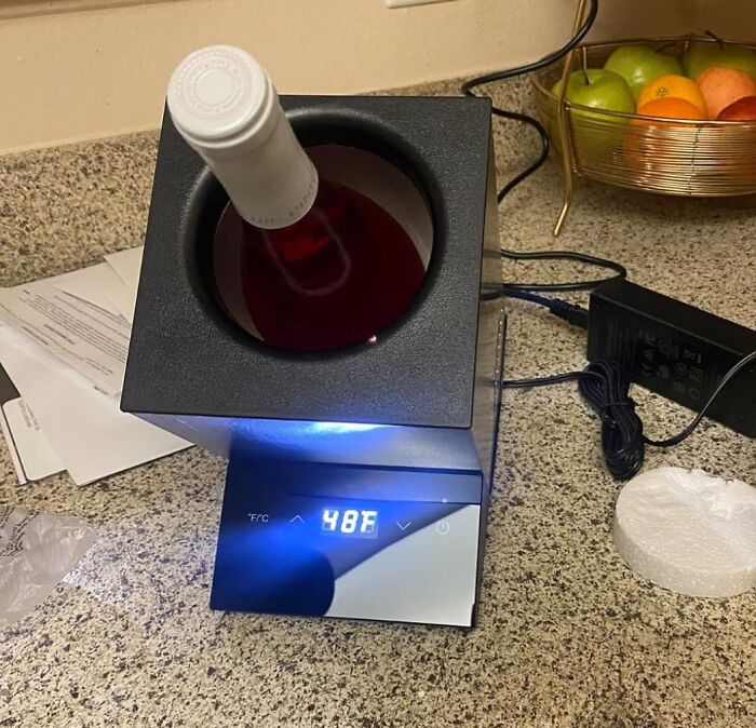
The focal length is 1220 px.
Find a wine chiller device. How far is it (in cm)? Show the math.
Pixel: (354, 412)
Opposite edges: (337, 615), (346, 100)
Size in pixels = sqrt((346 - 337)**2 + (615 - 100)**2) = 515 px
Physical size ~ 23.4 cm
Distance from the camera = focal length * physical size / size in pixels = 1220 * 23.4 / 515 = 55.4 cm
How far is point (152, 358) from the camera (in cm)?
53.9
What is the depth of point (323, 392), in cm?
52.1
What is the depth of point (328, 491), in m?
0.604
